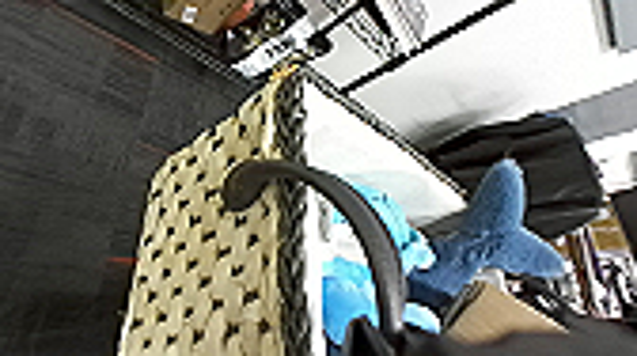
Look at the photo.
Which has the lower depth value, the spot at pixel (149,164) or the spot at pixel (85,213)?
spot at pixel (85,213)
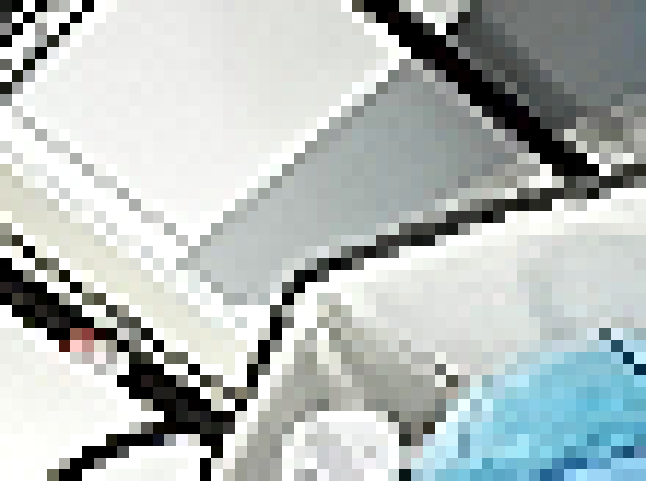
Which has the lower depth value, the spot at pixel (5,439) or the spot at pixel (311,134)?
spot at pixel (311,134)
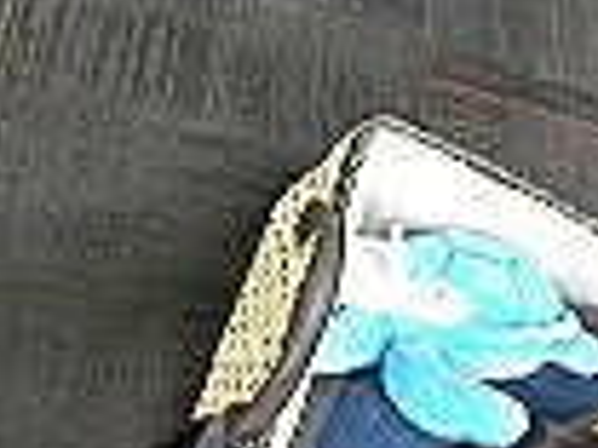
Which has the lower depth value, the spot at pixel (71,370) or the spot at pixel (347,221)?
spot at pixel (347,221)
